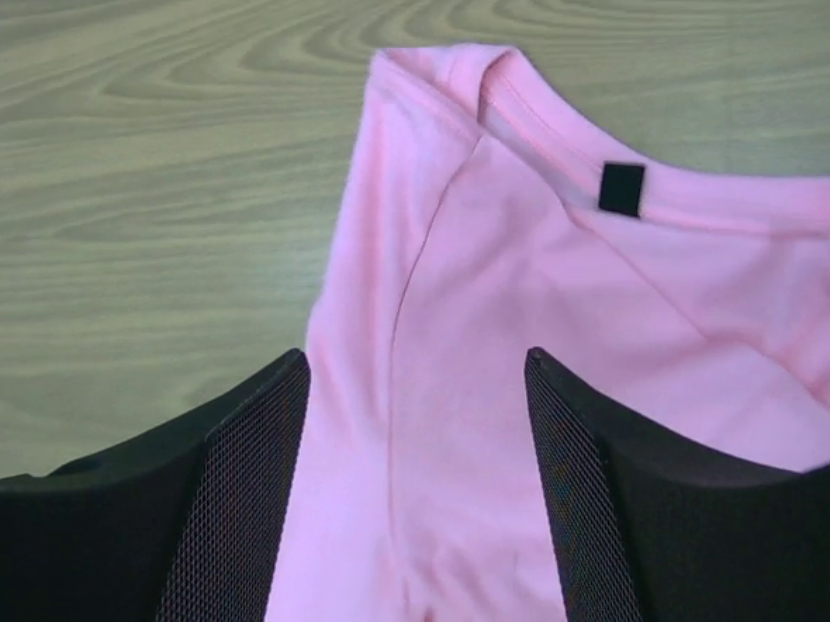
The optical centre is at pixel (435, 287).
Prompt: In cm, how far is the small black tag from the fingertips along x, y and z, given camera axes x right, y down, z forward? Positive values mean it lies in that axis's positive direction from the fingertips.
Response: 7.9, -6.2, 6.8

